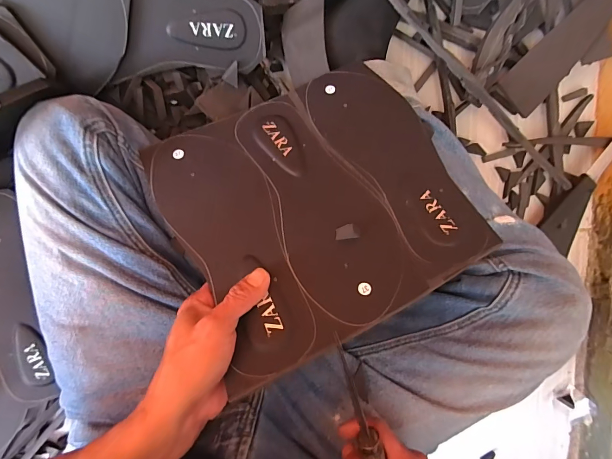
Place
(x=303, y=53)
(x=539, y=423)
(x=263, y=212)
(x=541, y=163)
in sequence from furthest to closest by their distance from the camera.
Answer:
(x=539, y=423) → (x=541, y=163) → (x=303, y=53) → (x=263, y=212)

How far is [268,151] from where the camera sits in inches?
13.60

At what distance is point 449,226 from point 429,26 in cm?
31.0

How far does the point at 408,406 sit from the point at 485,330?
0.359ft

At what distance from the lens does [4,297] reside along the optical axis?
38.6cm

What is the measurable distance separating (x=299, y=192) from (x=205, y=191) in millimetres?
90

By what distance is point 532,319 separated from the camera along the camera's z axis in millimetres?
329

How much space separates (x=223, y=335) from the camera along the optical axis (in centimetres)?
24.3

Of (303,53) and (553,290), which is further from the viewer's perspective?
(303,53)

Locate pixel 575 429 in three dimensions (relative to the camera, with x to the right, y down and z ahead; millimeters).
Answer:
(444, 330, 567)

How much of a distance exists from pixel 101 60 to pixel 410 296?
383mm

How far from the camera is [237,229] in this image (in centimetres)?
30.7

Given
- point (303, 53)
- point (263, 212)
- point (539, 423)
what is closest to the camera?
point (263, 212)

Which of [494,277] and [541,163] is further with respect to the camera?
[541,163]

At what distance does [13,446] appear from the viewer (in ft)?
1.370

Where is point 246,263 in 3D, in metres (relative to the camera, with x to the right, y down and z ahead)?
(-0.051, 0.029, 0.291)

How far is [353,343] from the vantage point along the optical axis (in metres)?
0.385

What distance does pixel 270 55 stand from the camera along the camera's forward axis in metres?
0.433

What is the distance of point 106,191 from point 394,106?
0.979ft

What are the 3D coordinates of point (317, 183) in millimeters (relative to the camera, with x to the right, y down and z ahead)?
(11, -44, 331)

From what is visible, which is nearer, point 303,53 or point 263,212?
point 263,212

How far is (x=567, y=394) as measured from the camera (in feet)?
1.810

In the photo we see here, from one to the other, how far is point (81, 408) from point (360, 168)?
1.186 ft
